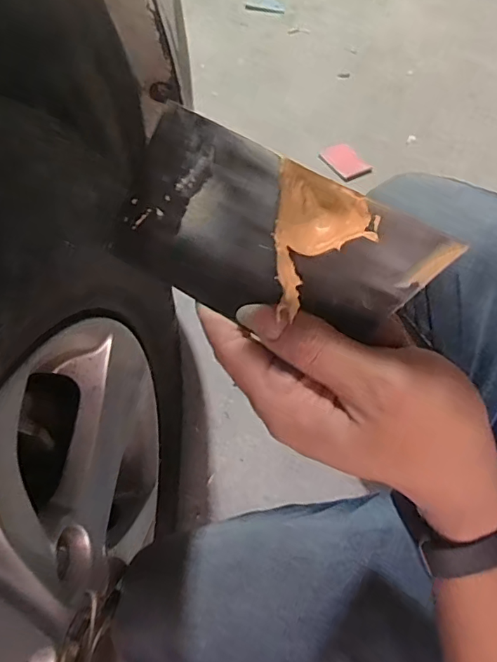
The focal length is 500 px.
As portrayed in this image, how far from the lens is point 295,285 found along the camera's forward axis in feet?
0.695

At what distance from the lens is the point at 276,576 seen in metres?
0.342

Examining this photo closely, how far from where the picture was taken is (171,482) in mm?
482

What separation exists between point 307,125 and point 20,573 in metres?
1.094

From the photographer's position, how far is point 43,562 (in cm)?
26.1

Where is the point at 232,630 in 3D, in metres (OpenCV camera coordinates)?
(-0.011, 0.199, 0.330)

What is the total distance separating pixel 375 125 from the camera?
3.716 feet

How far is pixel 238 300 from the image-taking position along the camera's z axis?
22.5 centimetres

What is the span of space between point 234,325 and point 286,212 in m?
0.055

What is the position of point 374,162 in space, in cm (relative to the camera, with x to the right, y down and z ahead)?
(27.2, -36.5, 107.2)

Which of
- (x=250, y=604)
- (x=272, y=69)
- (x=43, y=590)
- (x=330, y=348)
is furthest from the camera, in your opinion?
(x=272, y=69)

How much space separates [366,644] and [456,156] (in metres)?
1.033

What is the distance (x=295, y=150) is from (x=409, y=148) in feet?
0.836

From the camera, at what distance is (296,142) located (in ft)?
3.604

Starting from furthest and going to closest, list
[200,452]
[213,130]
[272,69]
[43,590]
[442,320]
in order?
[272,69] > [200,452] > [442,320] > [43,590] > [213,130]

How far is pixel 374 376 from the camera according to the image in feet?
0.599

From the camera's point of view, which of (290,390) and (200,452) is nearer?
(290,390)

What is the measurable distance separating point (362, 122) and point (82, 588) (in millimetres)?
1103

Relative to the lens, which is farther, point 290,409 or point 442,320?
point 442,320

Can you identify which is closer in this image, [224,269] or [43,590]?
[224,269]

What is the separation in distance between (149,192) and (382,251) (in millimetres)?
111

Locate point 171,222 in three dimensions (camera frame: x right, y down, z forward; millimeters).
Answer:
(-36, -51, 233)

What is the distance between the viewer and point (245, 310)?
222 millimetres
